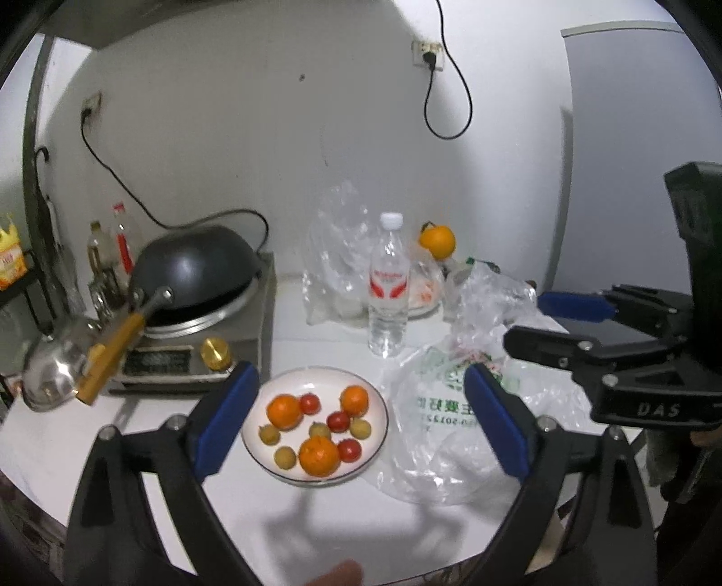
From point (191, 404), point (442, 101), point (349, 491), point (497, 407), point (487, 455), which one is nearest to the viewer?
point (497, 407)

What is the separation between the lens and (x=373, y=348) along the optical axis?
17.85 inches

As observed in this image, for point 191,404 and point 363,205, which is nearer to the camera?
point 191,404

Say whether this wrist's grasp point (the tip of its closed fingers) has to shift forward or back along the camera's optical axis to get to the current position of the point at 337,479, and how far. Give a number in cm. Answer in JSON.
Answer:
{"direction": "forward", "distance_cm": 9.8}

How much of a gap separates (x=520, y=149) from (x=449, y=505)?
93.6 centimetres

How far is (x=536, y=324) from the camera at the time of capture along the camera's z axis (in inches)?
15.42

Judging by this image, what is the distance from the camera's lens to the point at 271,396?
33.9 centimetres

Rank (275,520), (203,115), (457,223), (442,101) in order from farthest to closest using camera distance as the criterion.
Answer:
(457,223)
(442,101)
(203,115)
(275,520)

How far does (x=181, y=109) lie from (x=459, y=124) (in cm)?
75.4

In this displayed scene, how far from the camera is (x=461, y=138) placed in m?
0.66

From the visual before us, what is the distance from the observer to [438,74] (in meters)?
0.56

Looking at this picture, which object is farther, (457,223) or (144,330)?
(457,223)

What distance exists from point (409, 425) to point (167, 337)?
0.37m

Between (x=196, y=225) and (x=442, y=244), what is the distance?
2.101 ft

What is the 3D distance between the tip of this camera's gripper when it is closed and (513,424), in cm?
7.8

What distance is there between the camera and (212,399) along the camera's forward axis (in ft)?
0.27

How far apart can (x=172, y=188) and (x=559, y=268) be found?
1092mm

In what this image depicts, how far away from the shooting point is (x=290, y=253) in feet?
2.36

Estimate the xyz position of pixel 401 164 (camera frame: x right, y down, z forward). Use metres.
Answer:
(0.113, -0.333, 0.667)

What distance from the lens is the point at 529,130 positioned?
666 mm

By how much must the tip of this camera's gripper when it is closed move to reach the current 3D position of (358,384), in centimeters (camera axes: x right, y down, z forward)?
(0.0, 9.0, 22.5)

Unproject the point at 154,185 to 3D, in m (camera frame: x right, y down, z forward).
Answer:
(-0.551, -0.287, 0.552)

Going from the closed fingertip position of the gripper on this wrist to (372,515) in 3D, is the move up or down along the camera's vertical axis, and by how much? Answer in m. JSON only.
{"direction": "down", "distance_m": 0.192}

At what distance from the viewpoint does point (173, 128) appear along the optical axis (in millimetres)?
502

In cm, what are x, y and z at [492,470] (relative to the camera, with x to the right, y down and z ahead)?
(15.6, 20.9, 24.4)

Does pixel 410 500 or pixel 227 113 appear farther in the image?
pixel 227 113

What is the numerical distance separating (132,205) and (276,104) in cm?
48.4
